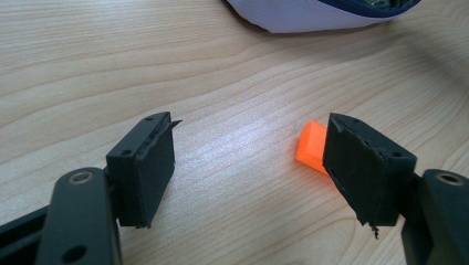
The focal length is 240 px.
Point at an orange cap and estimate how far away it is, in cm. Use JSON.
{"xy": [311, 142], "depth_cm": 12.1}
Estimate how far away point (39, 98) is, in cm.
10.8
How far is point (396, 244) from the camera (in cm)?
12.4
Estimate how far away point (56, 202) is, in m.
0.06
